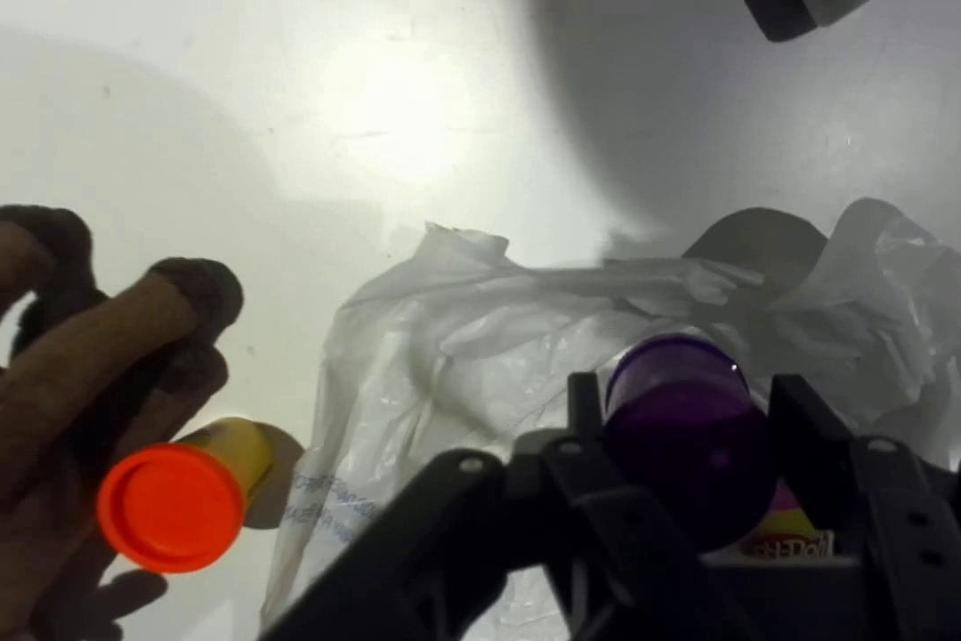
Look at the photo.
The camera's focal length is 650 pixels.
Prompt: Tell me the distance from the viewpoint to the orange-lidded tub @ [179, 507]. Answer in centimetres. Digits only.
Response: 25.0

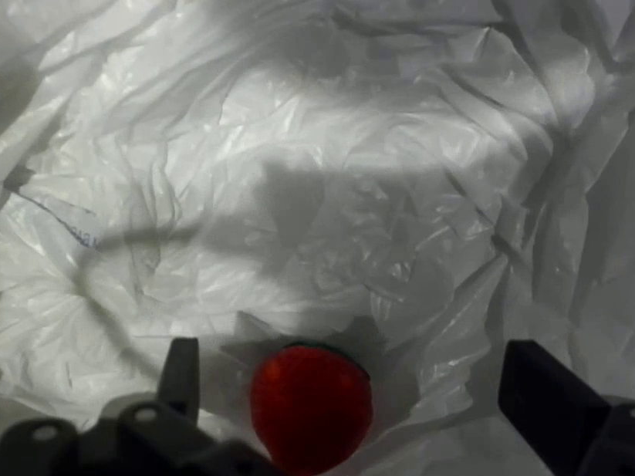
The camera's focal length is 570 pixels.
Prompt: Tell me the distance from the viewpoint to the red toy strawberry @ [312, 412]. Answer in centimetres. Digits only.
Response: 19.9

